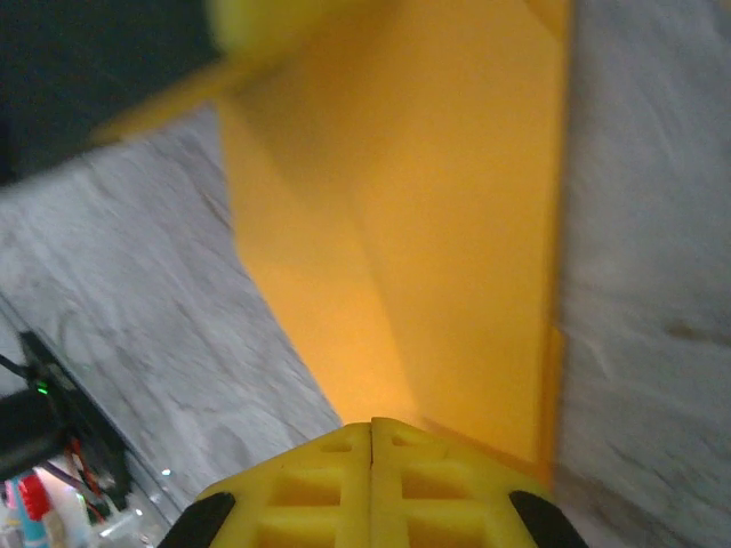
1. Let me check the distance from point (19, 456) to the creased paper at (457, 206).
38.9 cm
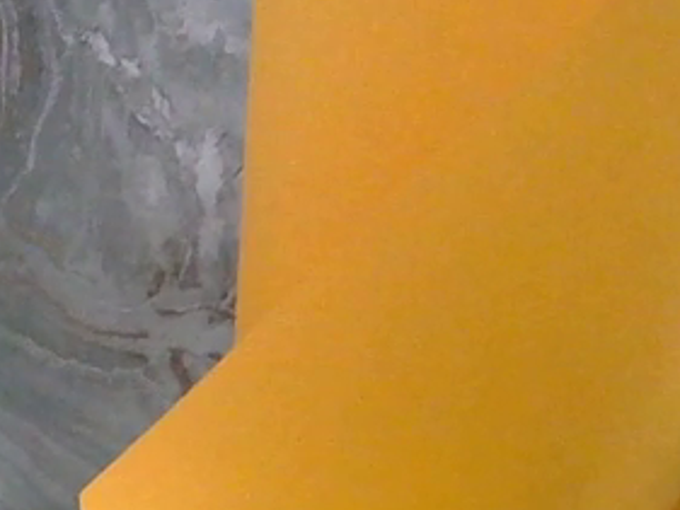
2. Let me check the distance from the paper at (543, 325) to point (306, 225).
3.7 cm
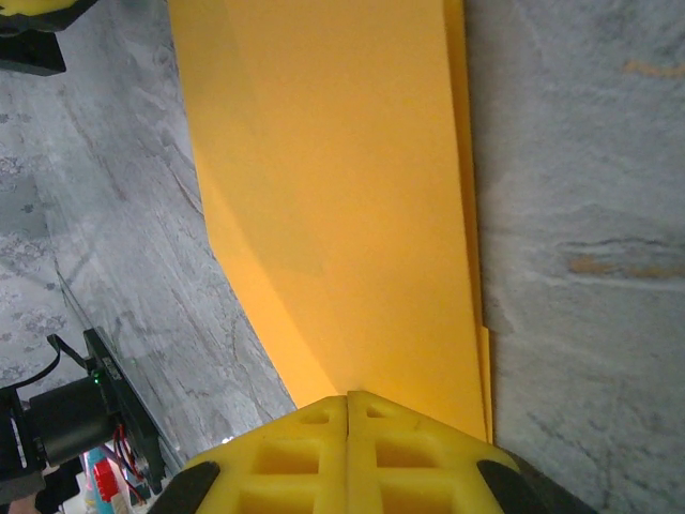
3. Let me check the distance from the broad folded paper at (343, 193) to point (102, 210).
23.3 cm
